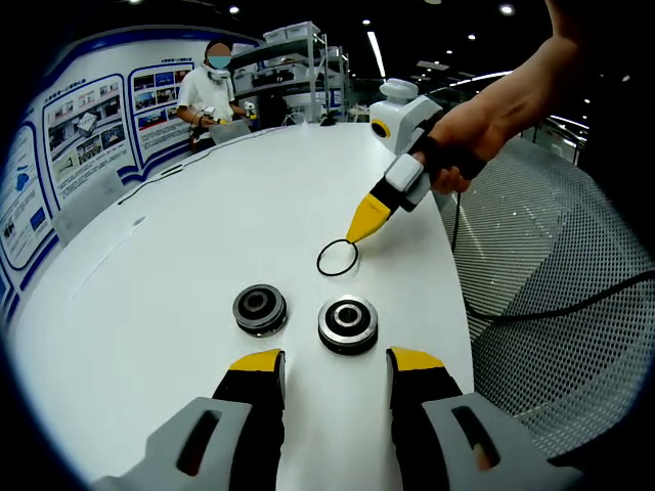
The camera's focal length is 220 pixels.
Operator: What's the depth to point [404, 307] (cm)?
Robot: About 16.9 cm.
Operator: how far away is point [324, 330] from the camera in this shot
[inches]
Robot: Approximately 5.4 in.
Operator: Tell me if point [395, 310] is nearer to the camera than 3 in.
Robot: No.
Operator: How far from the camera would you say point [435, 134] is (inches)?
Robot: Maybe 6.8 in.
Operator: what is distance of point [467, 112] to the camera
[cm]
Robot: That's 15.3 cm.
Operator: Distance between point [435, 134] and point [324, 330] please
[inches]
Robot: Around 7.9 in, point to point.
